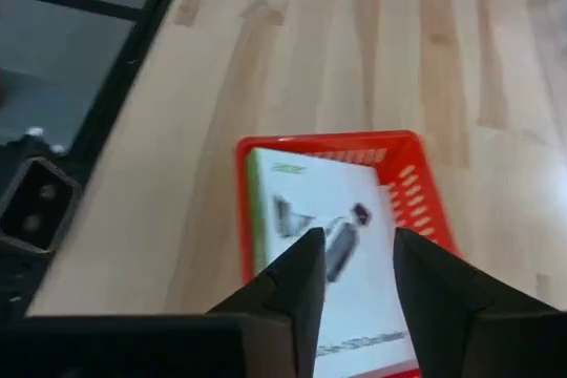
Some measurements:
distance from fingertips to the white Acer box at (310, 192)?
0.099 meters

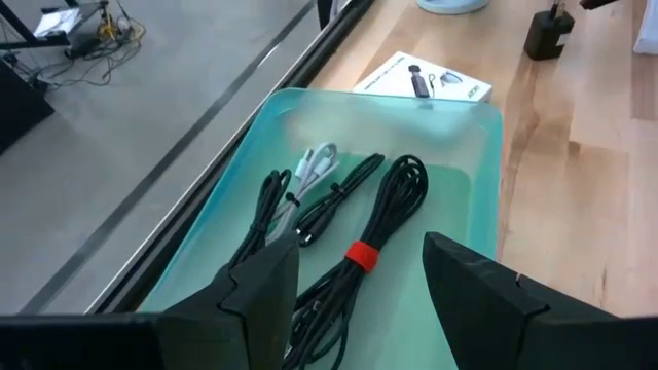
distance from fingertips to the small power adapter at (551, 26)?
0.366 meters

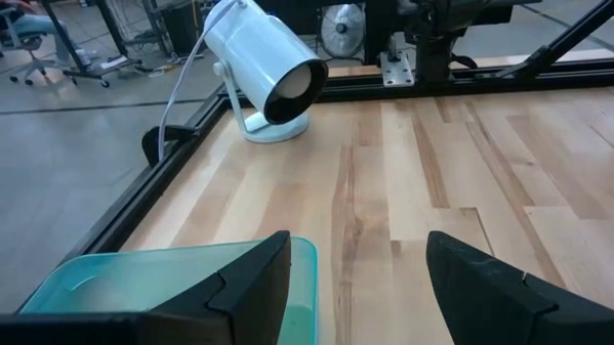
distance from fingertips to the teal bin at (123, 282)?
0.285 meters

